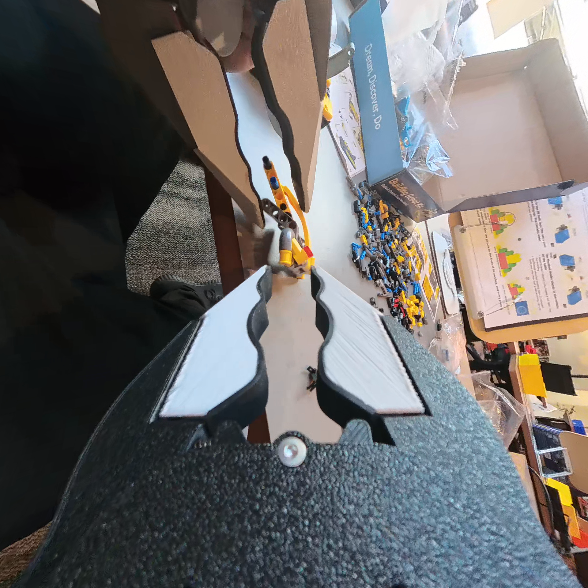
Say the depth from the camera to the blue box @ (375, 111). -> approximately 385 mm
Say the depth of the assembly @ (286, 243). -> approximately 149 mm
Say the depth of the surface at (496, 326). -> approximately 550 mm
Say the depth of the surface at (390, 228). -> approximately 424 mm
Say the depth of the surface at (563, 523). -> approximately 1448 mm
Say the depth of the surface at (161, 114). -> approximately 310 mm
